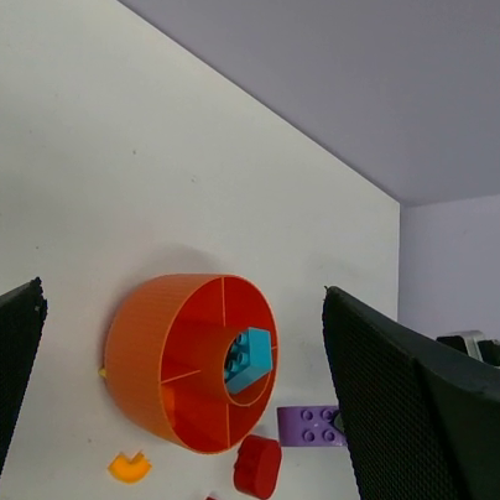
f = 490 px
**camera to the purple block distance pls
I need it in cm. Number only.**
39.8

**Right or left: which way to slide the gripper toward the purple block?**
right

